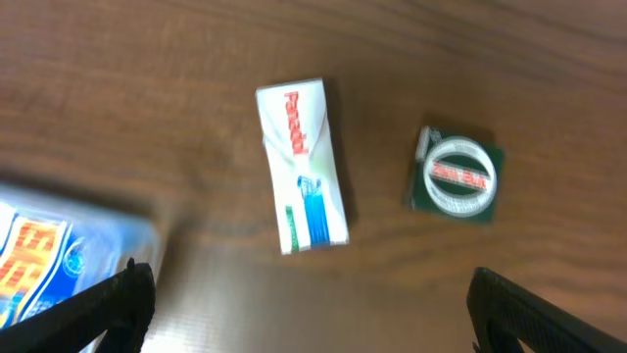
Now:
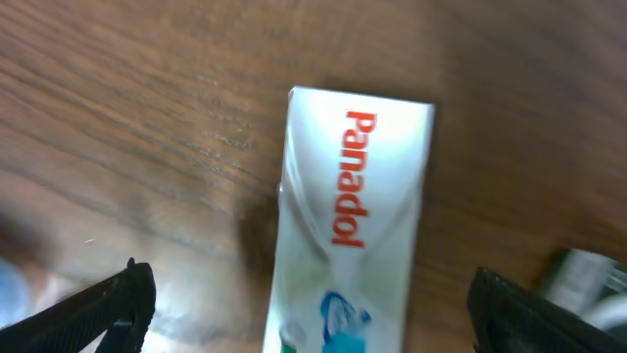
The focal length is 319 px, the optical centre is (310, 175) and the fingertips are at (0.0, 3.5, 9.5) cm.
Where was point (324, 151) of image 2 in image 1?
[278, 114]
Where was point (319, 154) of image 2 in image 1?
[277, 116]
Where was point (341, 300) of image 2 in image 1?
[305, 178]
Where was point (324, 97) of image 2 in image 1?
[272, 91]
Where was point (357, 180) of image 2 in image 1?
[297, 123]
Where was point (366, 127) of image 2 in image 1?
[294, 99]
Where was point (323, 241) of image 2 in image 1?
[290, 155]
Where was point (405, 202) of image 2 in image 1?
[322, 126]
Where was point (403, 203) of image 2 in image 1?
[321, 127]
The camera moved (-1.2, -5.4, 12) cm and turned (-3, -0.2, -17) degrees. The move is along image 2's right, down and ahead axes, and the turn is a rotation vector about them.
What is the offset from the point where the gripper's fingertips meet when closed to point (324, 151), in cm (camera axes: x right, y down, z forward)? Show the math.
Match in image 1: (278, 114)
Lens distortion: small
Corrected for the turn = (278, 114) rotated by (3, 0.2, 17) degrees = (301, 90)
Parallax in y = 90 - 151 = -61 px
Pixels from centre = 90 - 175 = -85 px
Depth = (focal length * move down - pixels from centre * move ahead) / parallax = (319 * (-5.4) - (-85) * 12) / (-61) = (-1722.6 - (-1020)) / (-61) = -702.6 / (-61) = 11.5 cm
Right of the camera = (x - centre x) * depth / focal length = (324 - 310) * 11.5 / 319 = 0.5 cm
Down from the camera = (y - centre y) * depth / focal length = (151 - 175) * 11.5 / 319 = -0.9 cm
From the fingertips = (right, down, depth) - fingertips = (0.5, -0.9, 11.5) - (0.0, 3.5, 9.5) = (0.5, -4.4, 2.0) cm
Between the fingers? no
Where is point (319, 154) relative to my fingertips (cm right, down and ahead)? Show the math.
Match in image 1: (277, 116)
Lens distortion: small
Corrected for the turn = (277, 116) rotated by (3, 0.2, 17) degrees = (299, 92)
Parallax in y = 92 - 154 = -62 px
Pixels from centre = 92 - 175 = -83 px
Depth = (focal length * move down - pixels from centre * move ahead) / parallax = (319 * (-5.4) - (-83) * 12) / (-62) = (-1722.6 - (-996)) / (-62) = -726.6 / (-62) = 11.7 cm
Right of the camera = (x - centre x) * depth / focal length = (319 - 310) * 11.7 / 319 = 0.3 cm
Down from the camera = (y - centre y) * depth / focal length = (154 - 175) * 11.7 / 319 = -0.8 cm
From the fingertips = (right, down, depth) - fingertips = (0.3, -0.8, 11.7) - (0.0, 3.5, 9.5) = (0.3, -4.3, 2.2) cm
Between the fingers? no
